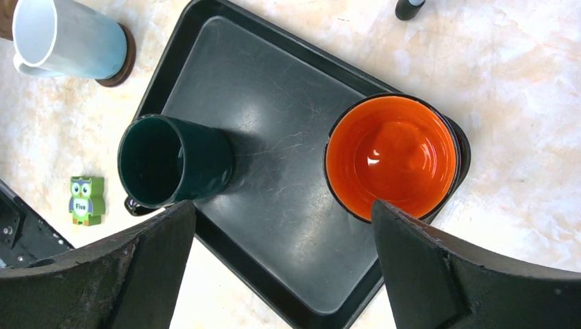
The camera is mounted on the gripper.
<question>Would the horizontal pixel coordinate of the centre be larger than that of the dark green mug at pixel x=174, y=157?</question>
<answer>yes</answer>
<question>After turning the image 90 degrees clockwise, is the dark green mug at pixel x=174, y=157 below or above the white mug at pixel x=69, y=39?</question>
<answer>below</answer>
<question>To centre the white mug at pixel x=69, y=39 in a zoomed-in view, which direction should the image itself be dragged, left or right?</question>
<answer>right</answer>
